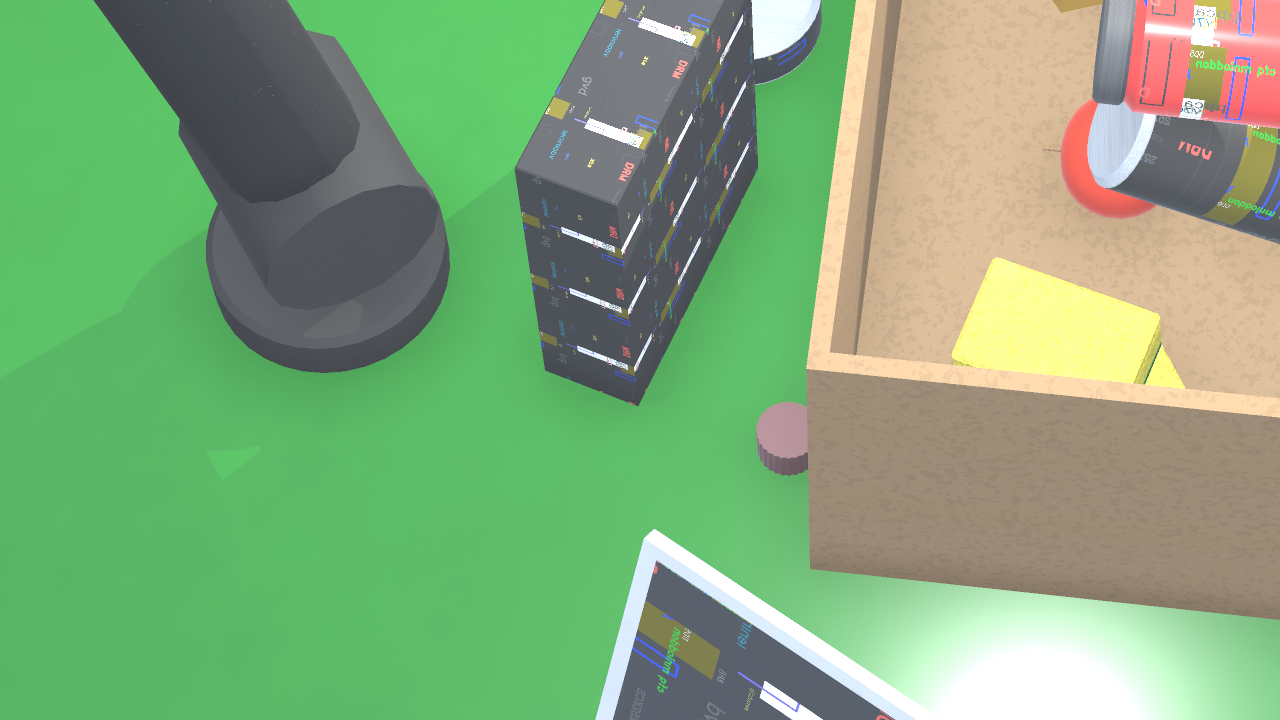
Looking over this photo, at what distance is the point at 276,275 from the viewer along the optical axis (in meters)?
1.878

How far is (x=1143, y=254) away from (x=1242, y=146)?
0.379 feet

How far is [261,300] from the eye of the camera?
1.963 m

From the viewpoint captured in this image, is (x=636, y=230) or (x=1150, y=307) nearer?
(x=636, y=230)

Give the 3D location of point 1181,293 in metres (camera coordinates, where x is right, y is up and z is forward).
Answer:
(0.282, 0.035, 1.975)

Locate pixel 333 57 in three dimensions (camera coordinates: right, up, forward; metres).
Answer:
(-0.154, 0.152, 1.910)

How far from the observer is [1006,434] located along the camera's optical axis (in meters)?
1.752

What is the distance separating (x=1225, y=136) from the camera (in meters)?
1.887

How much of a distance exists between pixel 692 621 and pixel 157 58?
1.158 ft

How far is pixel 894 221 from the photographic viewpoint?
78.86 inches

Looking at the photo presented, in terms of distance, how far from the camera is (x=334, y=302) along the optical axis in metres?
1.928

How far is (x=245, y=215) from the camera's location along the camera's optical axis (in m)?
1.879

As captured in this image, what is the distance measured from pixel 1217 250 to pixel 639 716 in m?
0.427

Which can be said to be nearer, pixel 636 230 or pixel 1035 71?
pixel 636 230

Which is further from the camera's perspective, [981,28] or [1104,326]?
[981,28]

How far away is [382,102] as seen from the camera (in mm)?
2056

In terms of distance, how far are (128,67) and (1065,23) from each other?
0.510 meters

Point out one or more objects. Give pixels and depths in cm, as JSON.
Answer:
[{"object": "sponge", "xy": [1055, 329], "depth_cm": 189.0}]
